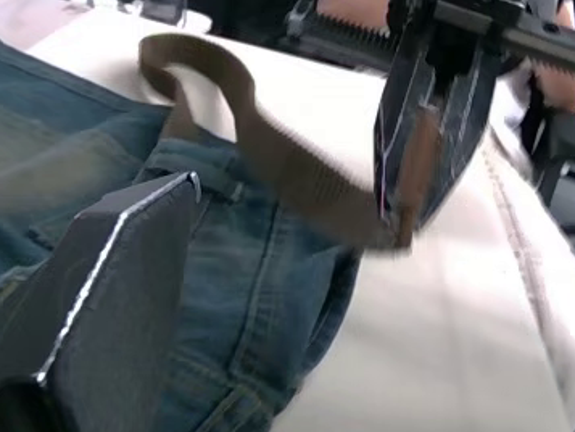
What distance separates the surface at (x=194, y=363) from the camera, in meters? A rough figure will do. 0.26 meters
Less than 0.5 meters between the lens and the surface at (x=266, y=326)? yes
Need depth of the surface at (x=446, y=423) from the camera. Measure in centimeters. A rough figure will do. 29 centimeters
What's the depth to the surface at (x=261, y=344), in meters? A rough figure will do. 0.27 meters
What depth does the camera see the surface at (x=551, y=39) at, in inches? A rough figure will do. 8 inches
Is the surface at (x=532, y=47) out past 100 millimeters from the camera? yes
